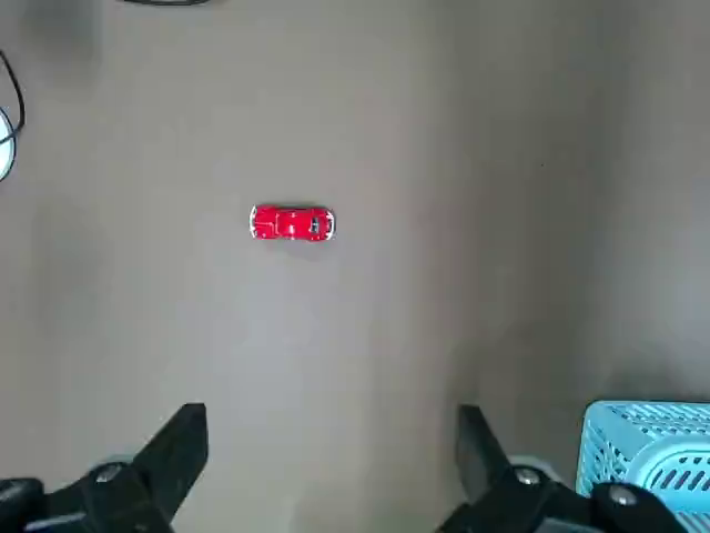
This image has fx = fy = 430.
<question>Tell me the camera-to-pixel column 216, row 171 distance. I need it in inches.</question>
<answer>23.8 inches</answer>
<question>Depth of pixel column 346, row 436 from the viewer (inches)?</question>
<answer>26.4 inches</answer>
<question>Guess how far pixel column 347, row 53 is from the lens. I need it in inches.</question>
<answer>22.8 inches</answer>
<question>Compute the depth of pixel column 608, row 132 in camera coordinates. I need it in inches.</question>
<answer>23.4 inches</answer>
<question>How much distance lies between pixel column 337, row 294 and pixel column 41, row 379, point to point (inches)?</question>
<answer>18.8 inches</answer>
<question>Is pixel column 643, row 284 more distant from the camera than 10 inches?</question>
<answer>yes</answer>
